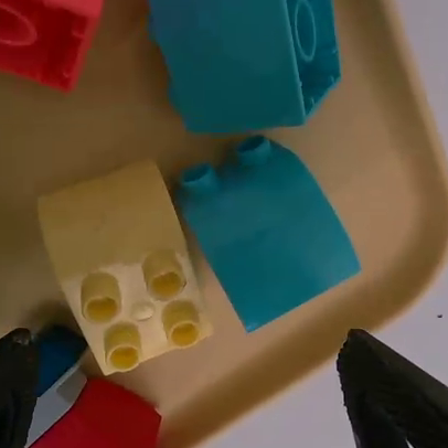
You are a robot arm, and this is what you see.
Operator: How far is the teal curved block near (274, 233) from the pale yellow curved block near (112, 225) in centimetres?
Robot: 3.9 centimeters
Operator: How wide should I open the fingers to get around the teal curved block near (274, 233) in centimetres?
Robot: 3.3 centimeters
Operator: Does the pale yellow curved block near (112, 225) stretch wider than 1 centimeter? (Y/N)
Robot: Y
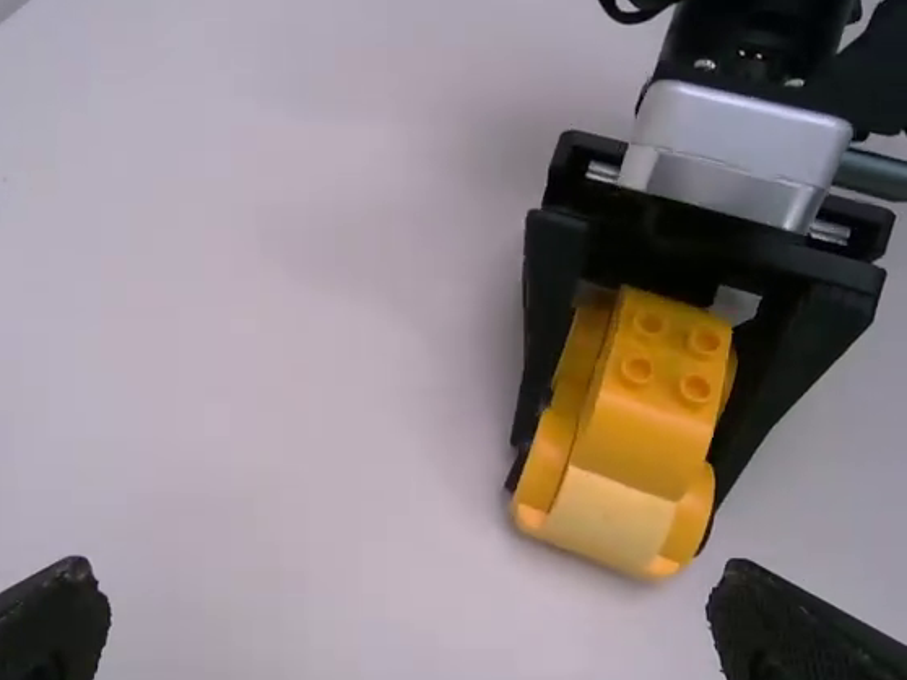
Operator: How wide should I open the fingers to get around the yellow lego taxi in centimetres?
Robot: 4.9 centimeters
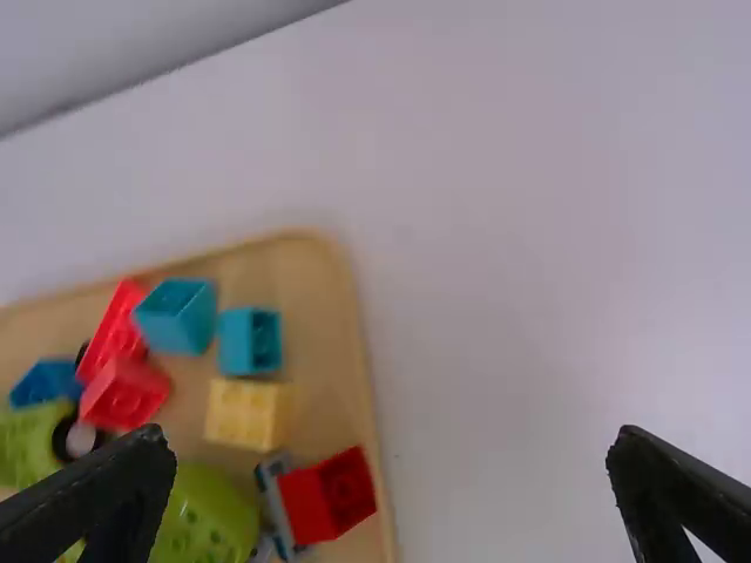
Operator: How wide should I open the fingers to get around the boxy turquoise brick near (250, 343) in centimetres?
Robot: 3.0 centimeters
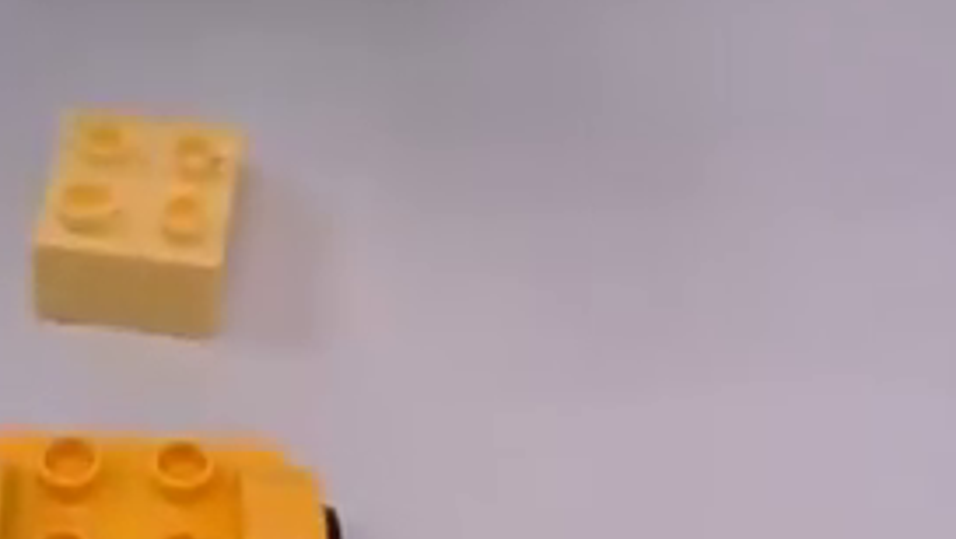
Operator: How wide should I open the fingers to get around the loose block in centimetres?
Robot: 3.1 centimeters
